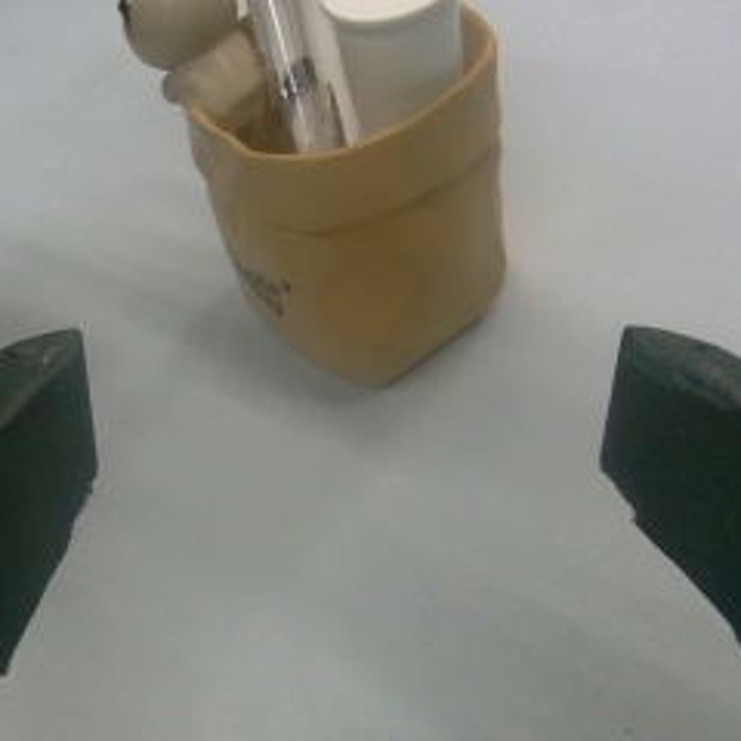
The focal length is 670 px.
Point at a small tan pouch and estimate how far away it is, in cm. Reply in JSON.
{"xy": [359, 223], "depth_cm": 14.2}
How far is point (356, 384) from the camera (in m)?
0.19
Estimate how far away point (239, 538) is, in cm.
16.9
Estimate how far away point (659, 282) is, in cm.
18.7
